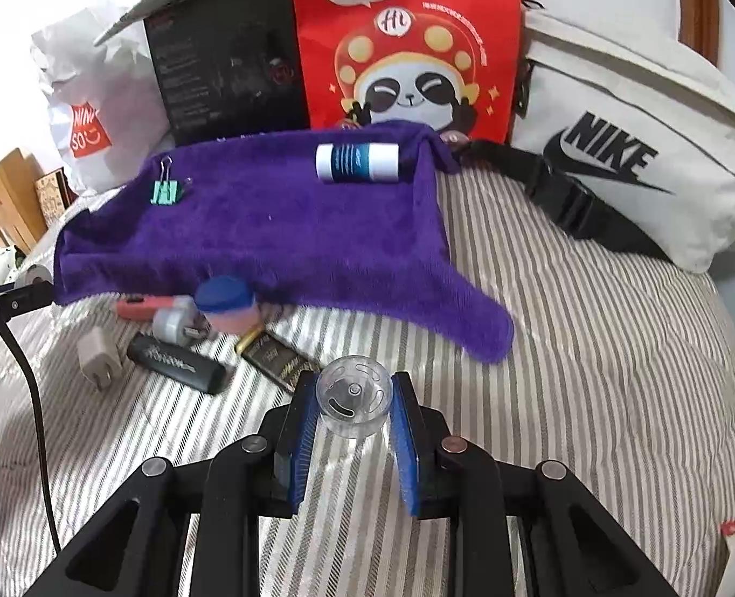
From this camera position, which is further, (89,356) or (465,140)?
(465,140)

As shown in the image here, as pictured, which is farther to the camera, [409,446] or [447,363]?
[447,363]

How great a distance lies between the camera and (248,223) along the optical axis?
26.6 centimetres

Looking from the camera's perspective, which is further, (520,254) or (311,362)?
(520,254)

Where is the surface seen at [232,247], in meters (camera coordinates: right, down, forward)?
(-0.108, -0.041, 0.247)

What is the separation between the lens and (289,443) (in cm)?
7.3

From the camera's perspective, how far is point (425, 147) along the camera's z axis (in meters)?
0.28

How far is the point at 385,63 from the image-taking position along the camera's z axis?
0.896 ft

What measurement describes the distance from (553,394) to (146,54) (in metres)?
0.60

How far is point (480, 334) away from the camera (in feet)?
0.56

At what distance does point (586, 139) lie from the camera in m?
0.24

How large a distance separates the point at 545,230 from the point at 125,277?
351 millimetres

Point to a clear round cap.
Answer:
(354, 403)

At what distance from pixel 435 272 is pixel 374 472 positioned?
4.14 inches

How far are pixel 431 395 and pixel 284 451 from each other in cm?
11.0

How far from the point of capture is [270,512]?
0.06 metres

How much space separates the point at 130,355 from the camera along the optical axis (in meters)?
0.18

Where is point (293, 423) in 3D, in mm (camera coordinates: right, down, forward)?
(-19, 33, 82)
